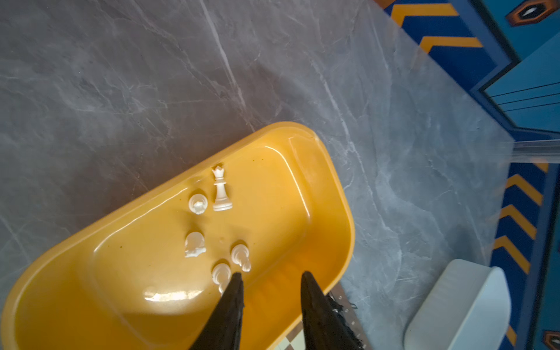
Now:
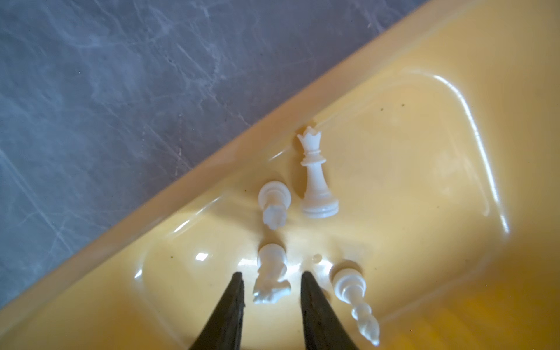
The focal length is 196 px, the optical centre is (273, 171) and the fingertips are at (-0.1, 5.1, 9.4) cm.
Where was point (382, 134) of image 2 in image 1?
[254, 171]
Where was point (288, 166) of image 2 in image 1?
[207, 186]
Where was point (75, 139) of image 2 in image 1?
[55, 164]
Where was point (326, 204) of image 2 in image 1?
[225, 203]
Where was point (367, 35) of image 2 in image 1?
[246, 128]
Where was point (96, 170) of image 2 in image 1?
[69, 185]
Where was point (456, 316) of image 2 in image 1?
[292, 264]
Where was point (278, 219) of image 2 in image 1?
[201, 209]
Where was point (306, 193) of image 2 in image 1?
[216, 199]
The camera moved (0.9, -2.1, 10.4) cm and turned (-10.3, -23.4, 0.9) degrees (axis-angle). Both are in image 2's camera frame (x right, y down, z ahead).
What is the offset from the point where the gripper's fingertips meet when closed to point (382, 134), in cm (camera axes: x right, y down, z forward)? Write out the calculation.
In image 1: (254, 171)
Lens distortion: small
With the camera's turn undone = (254, 171) rotated by (10.3, 23.4, -0.9) degrees = (336, 134)
Shift in x = 336 − 382 = -46 px
Pixels from centre = 336 − 273 = 63 px
Depth = (focal length × move right − pixels from centre × move ahead) / shift = (196 × 0.9 − 63 × 10.4) / (-46) = (176.4 − 655.2) / (-46) = -478.8 / (-46) = 10.4 cm
Right of the camera = (x − centre x) × depth / focal length = (382 − 273) × 10.4 / 196 = 5.8 cm
Down from the camera = (y − centre y) × depth / focal length = (134 − 171) × 10.4 / 196 = -2.0 cm
Offset = (right, down, depth) − fingertips = (5.8, -2.0, 10.4) − (-0.1, 5.1, 9.4) = (5.9, -7.1, 1.0) cm
If I closed now, would that point be between the fingertips? no
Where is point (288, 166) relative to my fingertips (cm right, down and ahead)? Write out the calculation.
In image 1: (207, 186)
Lens distortion: small, but non-square pixels can throw off triangulation
Estimated depth ≈ 10.8 cm
Right of the camera = (x − centre x) × depth / focal length = (288 − 273) × 10.8 / 196 = 0.8 cm
Down from the camera = (y − centre y) × depth / focal length = (166 − 171) × 10.8 / 196 = -0.3 cm
Offset = (right, down, depth) − fingertips = (0.8, -0.3, 10.8) − (-0.1, 5.1, 9.4) = (0.9, -5.4, 1.4) cm
If I closed now, would that point be between the fingertips? no
